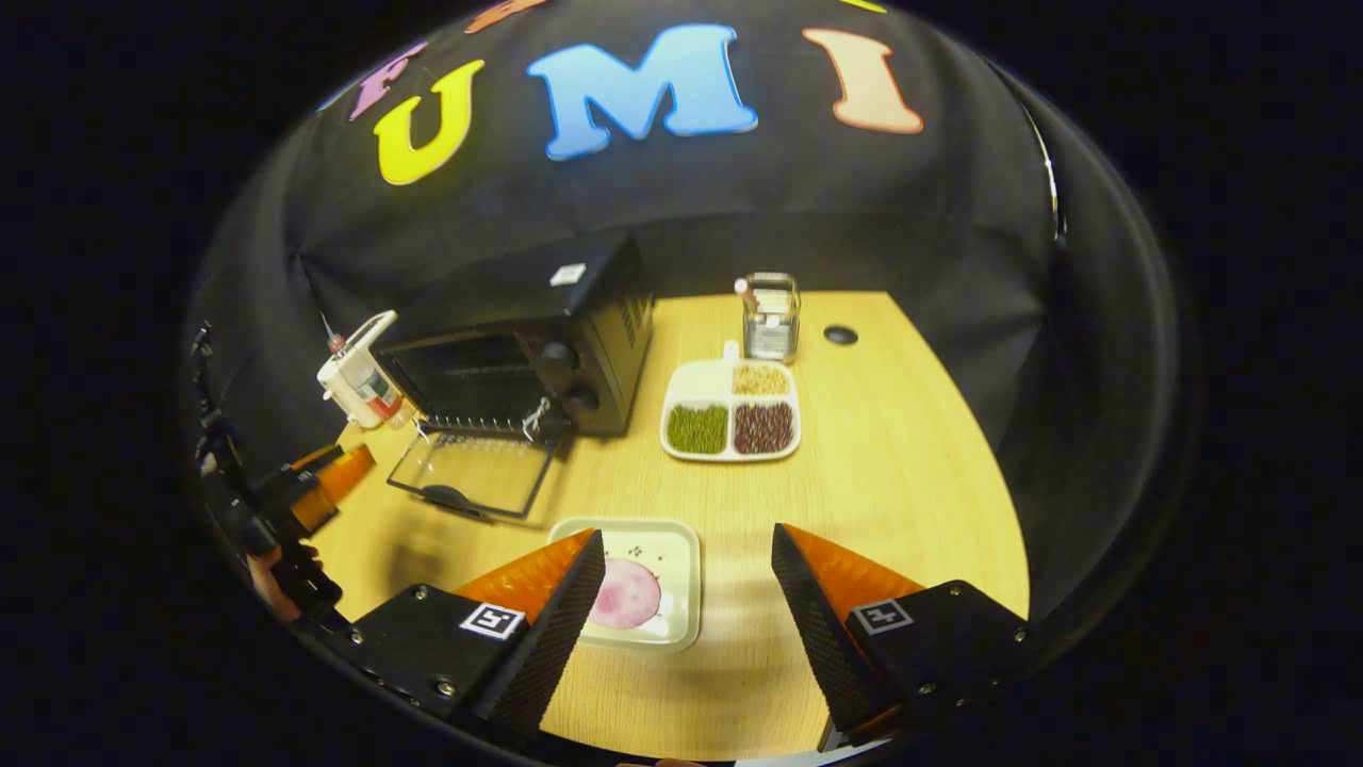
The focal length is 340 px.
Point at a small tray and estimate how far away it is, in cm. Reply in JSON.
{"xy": [703, 379], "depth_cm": 42.7}
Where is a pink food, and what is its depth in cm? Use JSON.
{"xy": [631, 594], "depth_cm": 24.3}
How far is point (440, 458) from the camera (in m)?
0.39
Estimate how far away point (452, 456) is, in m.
0.39
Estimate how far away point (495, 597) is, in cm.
7.7
